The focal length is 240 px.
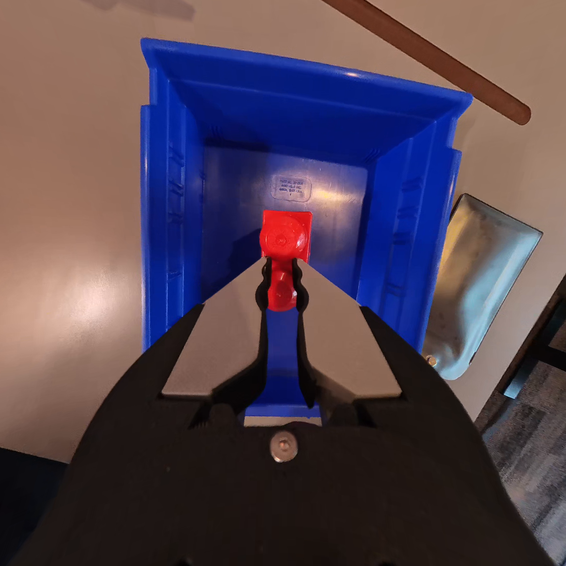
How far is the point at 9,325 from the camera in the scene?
25.8 centimetres

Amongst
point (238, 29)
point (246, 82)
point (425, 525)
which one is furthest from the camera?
point (238, 29)

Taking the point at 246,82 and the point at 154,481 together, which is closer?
the point at 154,481

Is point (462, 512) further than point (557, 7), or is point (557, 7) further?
point (557, 7)

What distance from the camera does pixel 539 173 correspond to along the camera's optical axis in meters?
0.28

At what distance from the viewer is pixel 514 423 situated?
1311 millimetres

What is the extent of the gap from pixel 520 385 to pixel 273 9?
1.78 m

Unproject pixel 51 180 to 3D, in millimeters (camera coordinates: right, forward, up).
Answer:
(-230, 236, 101)

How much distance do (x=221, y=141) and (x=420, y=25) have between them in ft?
0.76

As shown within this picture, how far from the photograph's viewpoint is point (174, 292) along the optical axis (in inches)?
8.03

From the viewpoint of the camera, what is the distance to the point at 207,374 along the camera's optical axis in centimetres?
6.8

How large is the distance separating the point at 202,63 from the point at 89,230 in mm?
199

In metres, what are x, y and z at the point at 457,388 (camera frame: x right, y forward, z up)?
(0.241, 0.327, -0.145)

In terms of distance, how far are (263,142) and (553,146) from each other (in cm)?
33.5

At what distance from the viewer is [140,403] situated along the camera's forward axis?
2.40 inches

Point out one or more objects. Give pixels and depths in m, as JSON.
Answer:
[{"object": "open blue bin", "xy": [171, 214], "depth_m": 0.185}, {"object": "metal scoop", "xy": [480, 284], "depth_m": 0.289}, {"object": "brown rod", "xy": [429, 58], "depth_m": 0.246}]

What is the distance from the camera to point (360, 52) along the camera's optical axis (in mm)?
239

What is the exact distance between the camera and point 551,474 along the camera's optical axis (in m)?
1.41
